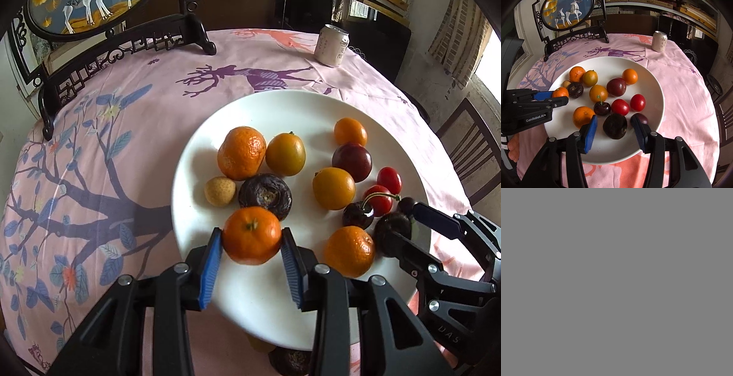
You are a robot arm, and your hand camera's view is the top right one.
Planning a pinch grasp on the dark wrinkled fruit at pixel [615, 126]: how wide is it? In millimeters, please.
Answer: It measures about 33 mm.
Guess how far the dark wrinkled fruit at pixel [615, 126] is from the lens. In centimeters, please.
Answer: The camera is 11.1 cm from the dark wrinkled fruit at pixel [615, 126].
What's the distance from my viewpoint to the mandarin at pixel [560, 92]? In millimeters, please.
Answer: 152 mm.
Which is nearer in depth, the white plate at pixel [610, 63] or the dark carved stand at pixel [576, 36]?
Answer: It's the white plate.
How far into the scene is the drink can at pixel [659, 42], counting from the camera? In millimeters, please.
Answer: It's roughly 289 mm from the lens.
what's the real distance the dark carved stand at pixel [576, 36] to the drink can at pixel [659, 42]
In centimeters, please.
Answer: Roughly 43.5 cm in a straight line.
